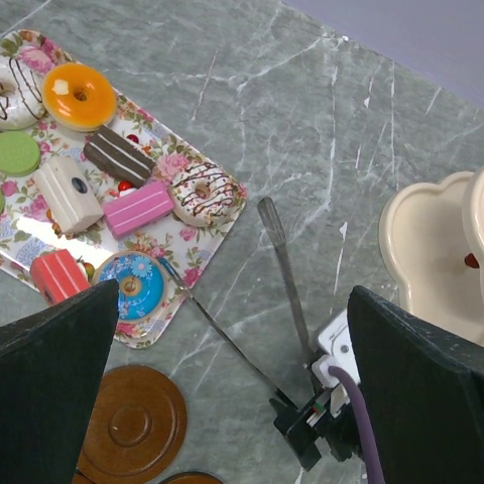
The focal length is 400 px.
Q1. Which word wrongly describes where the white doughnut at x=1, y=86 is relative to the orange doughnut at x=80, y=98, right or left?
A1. right

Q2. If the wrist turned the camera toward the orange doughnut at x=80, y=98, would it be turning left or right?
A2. left

